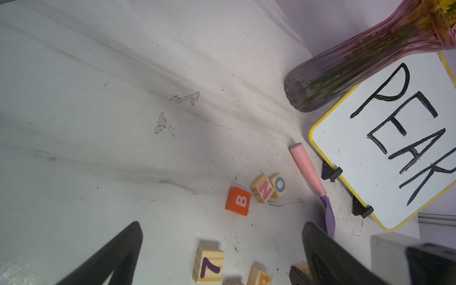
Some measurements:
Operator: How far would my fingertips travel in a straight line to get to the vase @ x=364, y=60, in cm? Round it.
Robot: 33 cm.
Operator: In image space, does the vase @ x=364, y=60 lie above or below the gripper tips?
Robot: Above.
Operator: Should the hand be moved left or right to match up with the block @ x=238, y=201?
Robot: Right.
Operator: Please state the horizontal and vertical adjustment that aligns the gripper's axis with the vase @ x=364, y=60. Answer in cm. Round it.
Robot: Right by 23 cm; up by 8 cm.
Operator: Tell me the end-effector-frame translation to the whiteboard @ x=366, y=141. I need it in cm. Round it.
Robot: Right by 31 cm; down by 7 cm; forward by 24 cm.
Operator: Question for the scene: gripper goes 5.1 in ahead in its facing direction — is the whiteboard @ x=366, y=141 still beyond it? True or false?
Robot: True.
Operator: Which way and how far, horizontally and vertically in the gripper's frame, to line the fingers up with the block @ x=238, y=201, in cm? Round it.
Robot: Right by 2 cm; down by 8 cm.
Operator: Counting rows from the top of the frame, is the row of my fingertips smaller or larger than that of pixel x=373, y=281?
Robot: Smaller.
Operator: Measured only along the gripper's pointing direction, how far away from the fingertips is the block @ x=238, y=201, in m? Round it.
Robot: 0.10 m.
